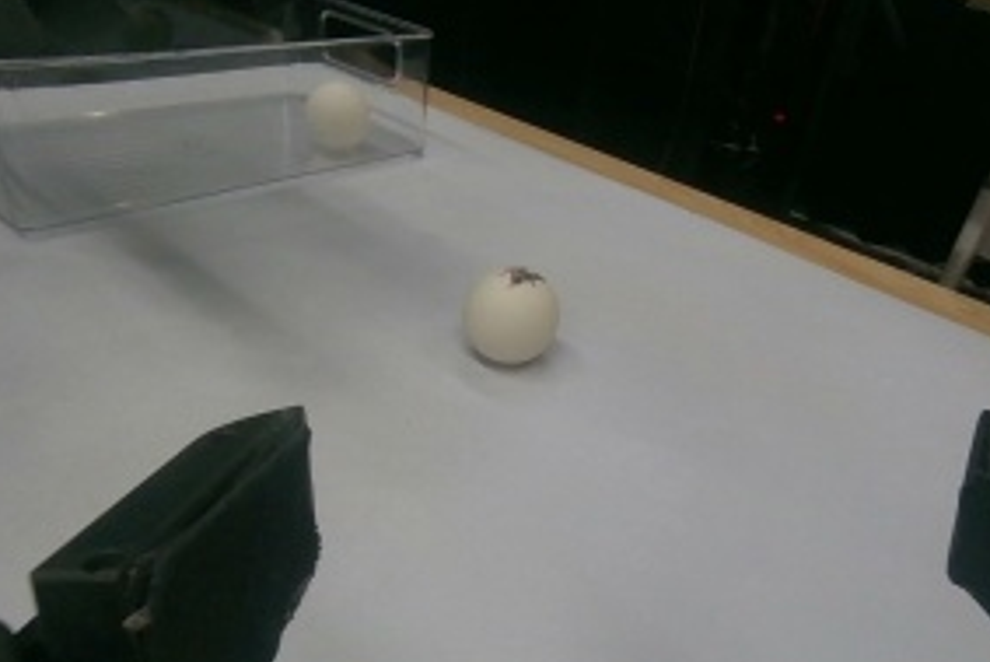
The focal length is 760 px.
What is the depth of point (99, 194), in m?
0.370
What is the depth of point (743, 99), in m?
1.588
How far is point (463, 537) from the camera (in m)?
0.238
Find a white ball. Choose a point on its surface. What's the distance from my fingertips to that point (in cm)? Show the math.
Where the fingertips would meet: pixel (614, 464), depth ≈ 11.2 cm
White ball: pixel (512, 313), depth ≈ 29.4 cm
Ahead = object depth - fingertip depth = 29.4 - 11.2 = 18.2 cm
Right of the fingertips ≈ -2.5 cm
Down from the fingertips ≈ -4.5 cm
Total distance = √(ahead² + right² + down²) = √(18.2² + (-2.5)² + (-4.5)²) = 18.9 cm
